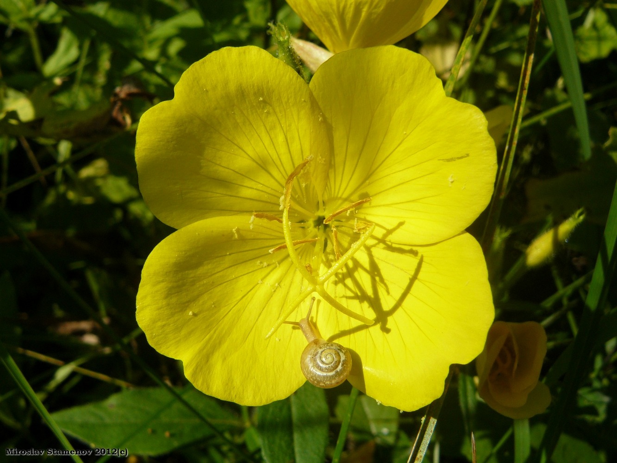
Input: Looking at the yellow petal at (x=405, y=144), how wide is it in metres? Digits only.
Output: 0.030
Input: How wide is the green leaf at (x=144, y=420), for grasping purposes in metres? Digits only.
Output: 0.012
Input: Estimate how far from the lens the yellow petal at (x=405, y=144) is. [metres] Digits only.
Output: 0.112
